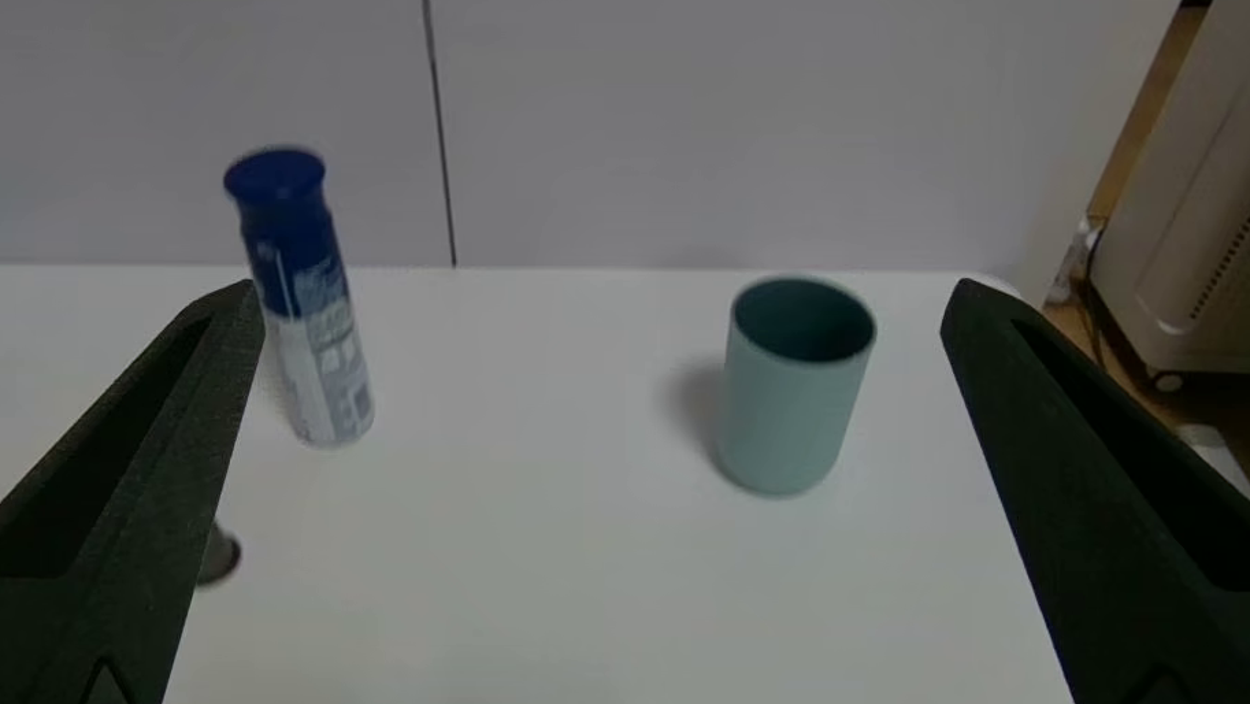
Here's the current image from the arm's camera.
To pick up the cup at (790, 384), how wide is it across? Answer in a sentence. A gripper closing on the cup at (790, 384) needs an opening of about 65 millimetres.
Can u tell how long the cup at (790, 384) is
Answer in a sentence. The span of the cup at (790, 384) along its longest direction is 118 millimetres.
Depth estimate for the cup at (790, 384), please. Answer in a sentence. In camera coordinates, the cup at (790, 384) has a depth of 422 millimetres.
